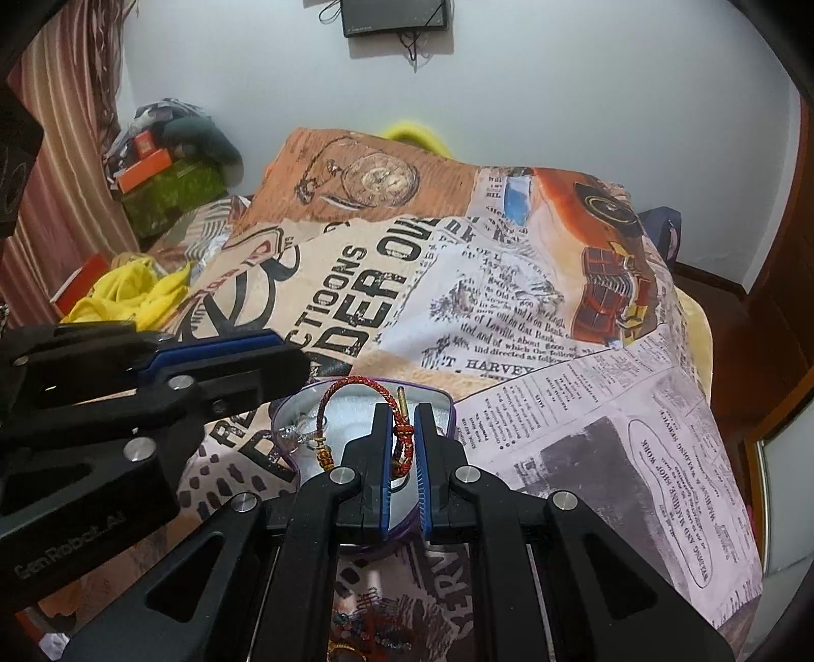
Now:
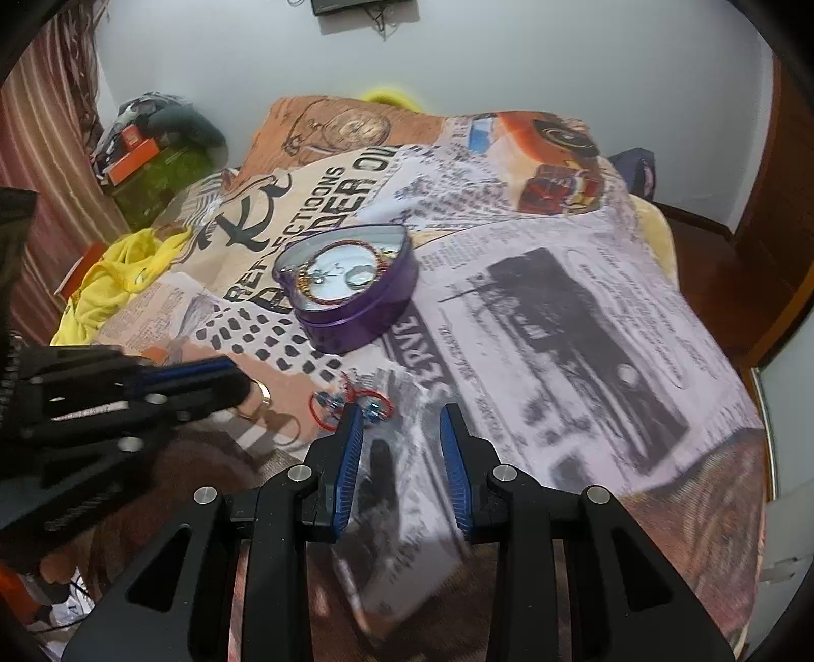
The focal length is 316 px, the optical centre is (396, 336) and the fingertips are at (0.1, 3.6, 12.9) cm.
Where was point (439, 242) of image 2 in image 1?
[484, 398]
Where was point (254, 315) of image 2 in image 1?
[247, 477]
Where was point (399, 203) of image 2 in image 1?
[436, 326]
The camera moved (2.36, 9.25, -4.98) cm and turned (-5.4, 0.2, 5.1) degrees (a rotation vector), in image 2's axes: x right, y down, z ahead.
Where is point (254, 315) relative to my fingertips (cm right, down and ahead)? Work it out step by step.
Same point in image 1: (247, 477)
Lens distortion: too large to triangulate
Estimated depth: about 22.0 cm
Right of the camera: about -10.7 cm
Down from the camera: about -1.6 cm
Offset = (right, down, depth) - fingertips = (-10.7, -1.6, 22.0) - (0.1, 3.6, 12.9) = (-10.8, -5.2, 9.1) cm
Between the fingers? no
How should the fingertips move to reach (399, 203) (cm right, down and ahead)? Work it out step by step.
Same point in image 1: (436, 326)
Lens distortion: too large to triangulate
Estimated depth: about 27.3 cm
Right of the camera: about 0.2 cm
Down from the camera: about -12.3 cm
Offset = (right, down, depth) - fingertips = (0.2, -12.3, 27.3) - (0.1, 3.6, 12.9) = (0.1, -15.9, 14.4) cm
Between the fingers? no
